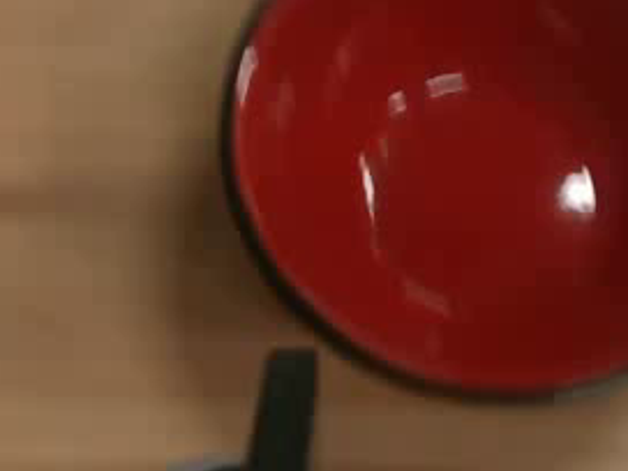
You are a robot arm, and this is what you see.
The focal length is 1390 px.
Q1. How much distance separates the camera from the point at (x=352, y=56) in mm?
A1. 430 mm

Q2. Estimate depth: the red bowl at pixel (x=499, y=135). Answer in mm.
A2. 439 mm

Q3. Would the point at (x=615, y=109) be more than 600 mm from the camera in this shot?
A3. no

Q4. How far from the camera would you say the point at (x=476, y=111) is in mm?
A4. 441 mm

Q5. i need the depth for the point at (x=449, y=439)
Answer in mm.
A5. 416 mm

